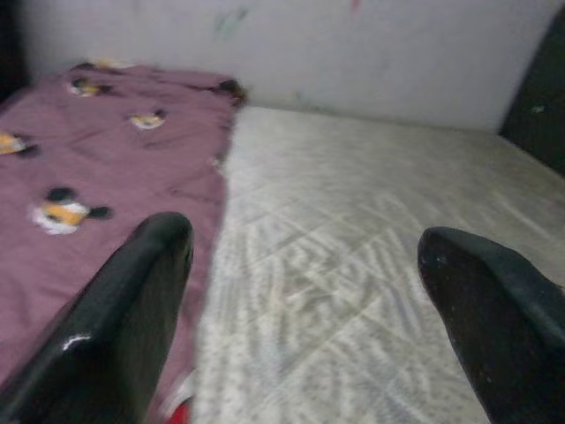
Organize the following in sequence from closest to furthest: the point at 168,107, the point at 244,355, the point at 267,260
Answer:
the point at 244,355
the point at 267,260
the point at 168,107

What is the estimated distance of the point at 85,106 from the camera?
101.1 cm

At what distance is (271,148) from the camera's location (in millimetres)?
1031

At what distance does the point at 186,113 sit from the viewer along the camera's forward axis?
1.057 m

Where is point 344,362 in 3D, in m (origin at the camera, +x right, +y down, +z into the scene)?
(0.081, 0.205, 0.487)

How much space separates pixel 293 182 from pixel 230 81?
1.728ft

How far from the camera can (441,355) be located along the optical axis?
51.6 centimetres

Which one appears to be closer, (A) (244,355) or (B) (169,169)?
(A) (244,355)

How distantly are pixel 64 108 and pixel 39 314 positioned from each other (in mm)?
732

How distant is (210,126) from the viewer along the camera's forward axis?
101.0 cm

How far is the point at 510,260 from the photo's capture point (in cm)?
7.3

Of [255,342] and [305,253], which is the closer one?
[255,342]

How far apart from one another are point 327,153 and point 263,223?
1.385 feet

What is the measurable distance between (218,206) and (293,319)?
301 millimetres

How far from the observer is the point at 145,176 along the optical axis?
77.0 centimetres

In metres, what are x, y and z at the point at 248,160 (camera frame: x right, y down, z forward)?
(-0.096, -0.134, 0.946)

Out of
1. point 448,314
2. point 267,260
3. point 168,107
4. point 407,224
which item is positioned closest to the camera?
point 448,314

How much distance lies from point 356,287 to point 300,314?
0.396ft

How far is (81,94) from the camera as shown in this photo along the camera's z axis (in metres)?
1.066

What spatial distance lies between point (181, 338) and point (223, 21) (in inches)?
43.19

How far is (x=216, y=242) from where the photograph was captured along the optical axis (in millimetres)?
655

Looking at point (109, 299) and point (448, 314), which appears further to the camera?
point (448, 314)

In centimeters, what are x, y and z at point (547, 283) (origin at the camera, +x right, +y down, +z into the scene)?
(4.9, 1.3, 6.6)
